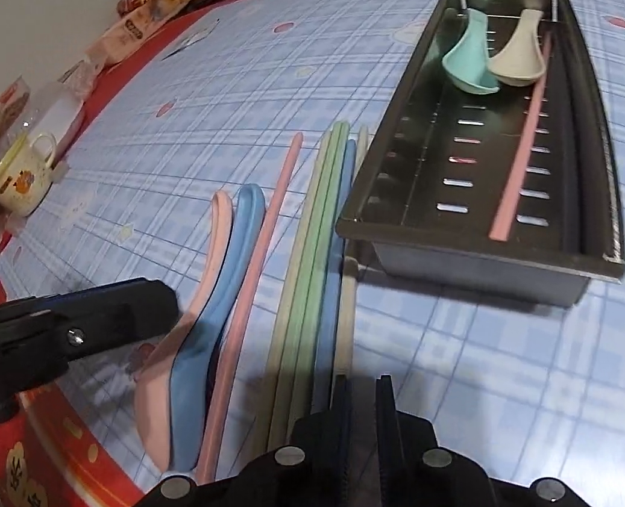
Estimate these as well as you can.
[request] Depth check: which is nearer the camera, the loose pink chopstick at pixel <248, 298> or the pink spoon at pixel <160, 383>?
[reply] the pink spoon
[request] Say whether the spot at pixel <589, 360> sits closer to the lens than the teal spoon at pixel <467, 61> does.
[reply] yes
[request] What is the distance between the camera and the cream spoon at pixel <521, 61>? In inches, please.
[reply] 7.3in
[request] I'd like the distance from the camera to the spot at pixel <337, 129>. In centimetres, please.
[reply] 21.7cm
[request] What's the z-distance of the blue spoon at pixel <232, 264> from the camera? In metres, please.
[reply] 0.186m
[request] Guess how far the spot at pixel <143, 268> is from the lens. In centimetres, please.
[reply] 22.7cm
